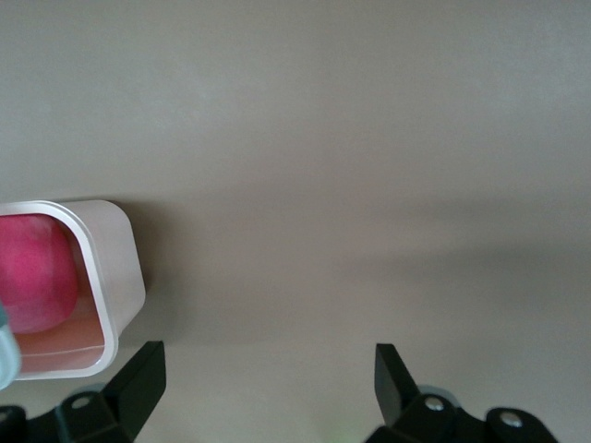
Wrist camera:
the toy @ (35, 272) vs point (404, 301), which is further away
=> Point (404, 301)
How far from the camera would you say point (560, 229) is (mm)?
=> Around 510 mm
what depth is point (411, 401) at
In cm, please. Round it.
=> Around 11 cm
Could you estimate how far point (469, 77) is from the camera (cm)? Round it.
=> Around 47 cm
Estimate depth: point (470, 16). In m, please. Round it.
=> Around 0.45 m
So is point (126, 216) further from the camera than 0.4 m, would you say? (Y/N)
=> Y
